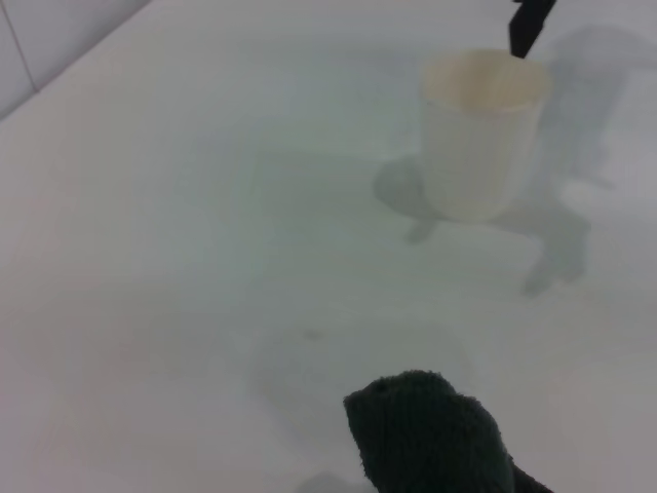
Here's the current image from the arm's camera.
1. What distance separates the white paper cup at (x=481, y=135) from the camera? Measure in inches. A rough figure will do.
13 in
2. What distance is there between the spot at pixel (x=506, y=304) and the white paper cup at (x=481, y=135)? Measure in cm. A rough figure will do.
9 cm
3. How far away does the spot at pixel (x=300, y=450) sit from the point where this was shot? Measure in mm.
268 mm
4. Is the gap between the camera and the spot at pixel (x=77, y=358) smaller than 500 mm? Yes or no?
Yes
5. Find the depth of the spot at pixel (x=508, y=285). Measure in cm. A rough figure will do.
33 cm
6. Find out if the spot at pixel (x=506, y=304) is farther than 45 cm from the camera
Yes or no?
No
